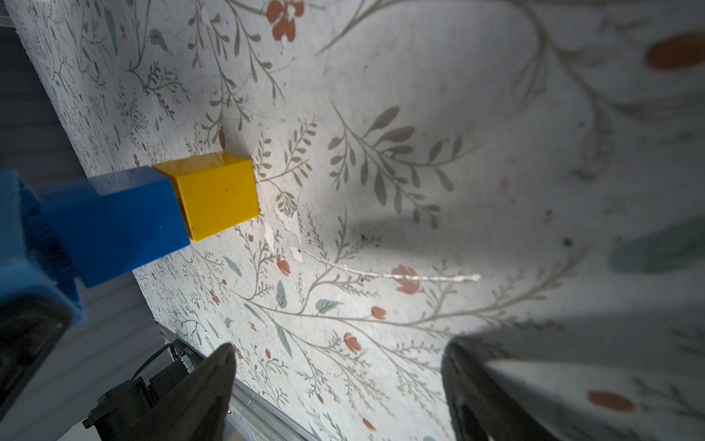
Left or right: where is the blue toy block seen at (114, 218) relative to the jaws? Left.
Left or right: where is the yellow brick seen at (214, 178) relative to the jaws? Left.
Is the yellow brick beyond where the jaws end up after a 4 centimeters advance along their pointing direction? Yes.
